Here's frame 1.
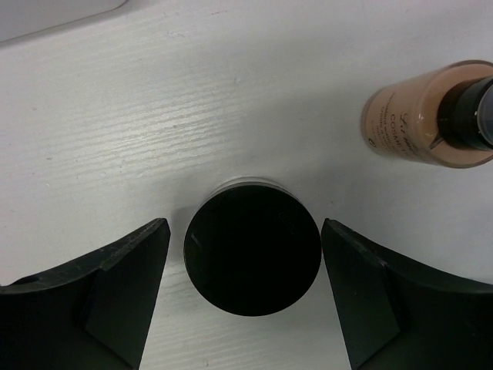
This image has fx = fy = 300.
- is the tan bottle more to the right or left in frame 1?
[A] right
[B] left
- A
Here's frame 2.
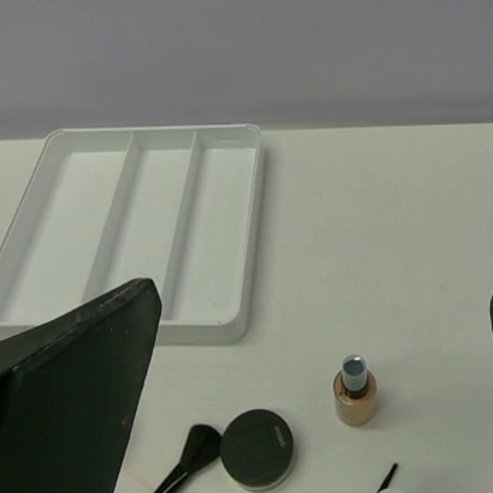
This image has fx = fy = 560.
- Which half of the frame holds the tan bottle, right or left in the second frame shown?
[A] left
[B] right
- B
